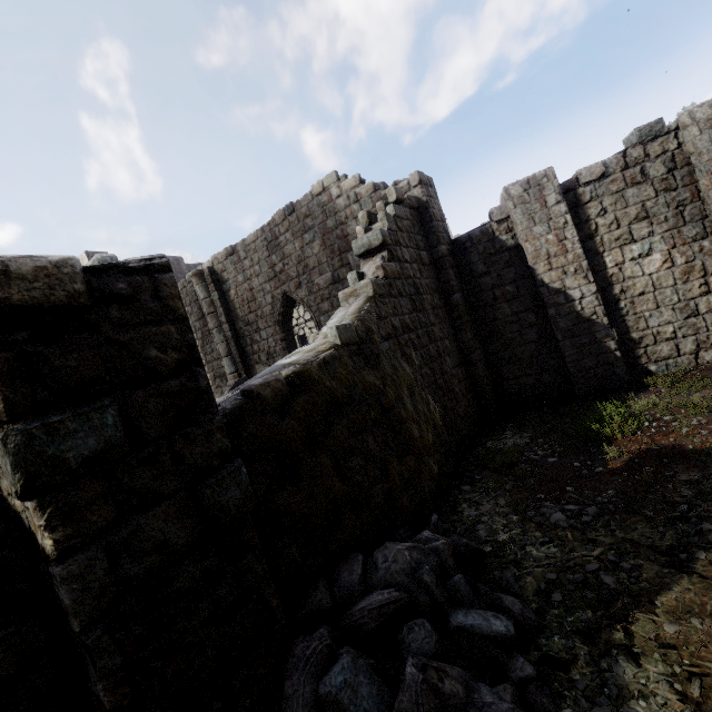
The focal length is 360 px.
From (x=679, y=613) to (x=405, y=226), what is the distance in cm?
841

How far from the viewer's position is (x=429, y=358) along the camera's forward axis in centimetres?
838

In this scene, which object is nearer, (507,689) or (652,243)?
(507,689)

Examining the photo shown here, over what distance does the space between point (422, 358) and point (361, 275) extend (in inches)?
90.6

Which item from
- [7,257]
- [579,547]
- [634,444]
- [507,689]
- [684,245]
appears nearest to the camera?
[7,257]

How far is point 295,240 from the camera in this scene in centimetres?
1299

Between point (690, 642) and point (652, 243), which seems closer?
point (690, 642)

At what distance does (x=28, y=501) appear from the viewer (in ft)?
6.75

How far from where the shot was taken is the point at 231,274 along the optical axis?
1509 centimetres

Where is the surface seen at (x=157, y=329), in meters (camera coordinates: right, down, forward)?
(-1.61, -0.21, 2.89)

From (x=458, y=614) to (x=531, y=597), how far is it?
0.93 metres

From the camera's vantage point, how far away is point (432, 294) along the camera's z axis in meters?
9.52

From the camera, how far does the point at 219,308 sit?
1538 centimetres

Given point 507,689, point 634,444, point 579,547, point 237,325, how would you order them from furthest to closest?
point 237,325 → point 634,444 → point 579,547 → point 507,689

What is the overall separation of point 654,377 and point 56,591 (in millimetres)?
12096

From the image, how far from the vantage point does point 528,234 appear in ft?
32.9

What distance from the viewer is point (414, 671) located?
9.03 feet

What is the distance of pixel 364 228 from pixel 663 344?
875 cm

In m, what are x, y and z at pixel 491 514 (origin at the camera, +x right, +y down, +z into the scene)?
(2.18, 2.56, 5.74)

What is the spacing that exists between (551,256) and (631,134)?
3.65 m

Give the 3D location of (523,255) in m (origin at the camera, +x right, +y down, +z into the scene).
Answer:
(4.94, -2.97, 10.50)

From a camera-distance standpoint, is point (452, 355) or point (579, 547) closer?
point (579, 547)

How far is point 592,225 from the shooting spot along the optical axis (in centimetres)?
987
